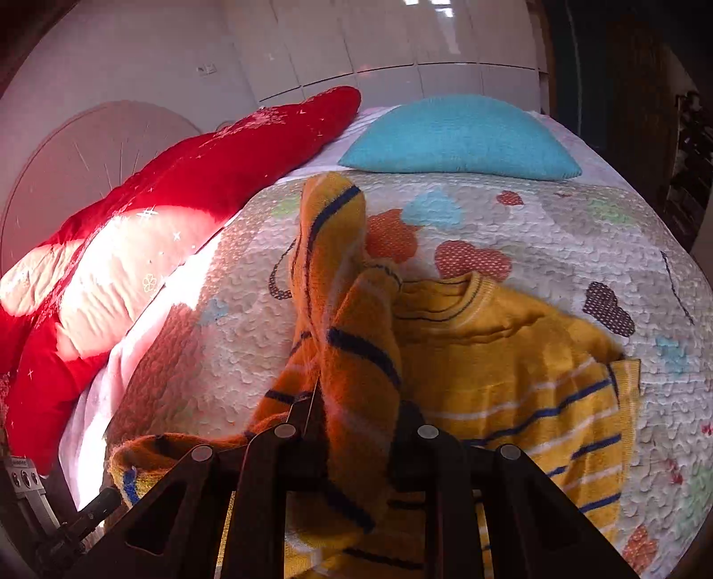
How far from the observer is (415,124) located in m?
0.385

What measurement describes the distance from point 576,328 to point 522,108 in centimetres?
200.3

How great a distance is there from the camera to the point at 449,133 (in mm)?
363

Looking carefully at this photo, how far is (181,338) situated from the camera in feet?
1.048

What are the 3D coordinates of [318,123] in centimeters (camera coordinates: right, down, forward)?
(-9.7, -53.7, 66.9)

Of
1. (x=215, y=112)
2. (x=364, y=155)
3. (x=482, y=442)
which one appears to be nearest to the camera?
(x=482, y=442)

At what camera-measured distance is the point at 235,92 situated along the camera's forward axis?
1458mm

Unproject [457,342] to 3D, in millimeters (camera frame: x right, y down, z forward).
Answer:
(87, 30, 214)

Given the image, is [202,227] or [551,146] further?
[202,227]

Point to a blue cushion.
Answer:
[459,134]

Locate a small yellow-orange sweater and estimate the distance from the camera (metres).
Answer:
[513,356], 0.182 metres

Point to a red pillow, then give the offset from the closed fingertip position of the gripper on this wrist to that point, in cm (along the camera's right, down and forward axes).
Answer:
(187, 178), offset (-32.1, -28.7, 29.2)

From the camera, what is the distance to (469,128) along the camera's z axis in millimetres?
348

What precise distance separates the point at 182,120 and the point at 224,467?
1836 millimetres

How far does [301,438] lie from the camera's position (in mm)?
75

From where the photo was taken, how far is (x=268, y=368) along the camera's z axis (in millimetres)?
266

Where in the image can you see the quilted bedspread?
(557, 232)

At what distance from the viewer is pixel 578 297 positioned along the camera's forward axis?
0.711 ft

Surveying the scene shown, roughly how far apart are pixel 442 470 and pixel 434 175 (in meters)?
0.466

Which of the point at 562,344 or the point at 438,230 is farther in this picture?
the point at 438,230

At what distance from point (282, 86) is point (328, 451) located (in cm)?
233.7
